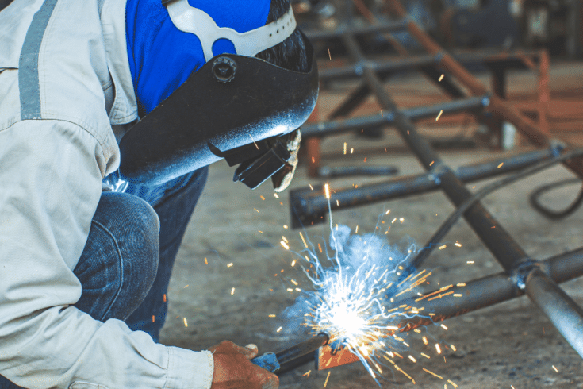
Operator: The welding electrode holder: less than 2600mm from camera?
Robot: Yep
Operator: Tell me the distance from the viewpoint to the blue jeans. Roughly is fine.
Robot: Around 1052mm
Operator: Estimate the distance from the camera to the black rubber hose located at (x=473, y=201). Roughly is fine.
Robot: Around 1495mm
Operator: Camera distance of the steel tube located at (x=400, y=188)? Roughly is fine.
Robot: Around 1619mm
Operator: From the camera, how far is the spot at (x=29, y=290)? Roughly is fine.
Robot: Around 916mm
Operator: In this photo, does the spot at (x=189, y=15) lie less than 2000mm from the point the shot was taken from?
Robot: Yep
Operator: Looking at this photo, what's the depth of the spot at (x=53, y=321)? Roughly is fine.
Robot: Around 931mm
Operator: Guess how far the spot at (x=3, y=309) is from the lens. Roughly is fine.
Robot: Around 919mm
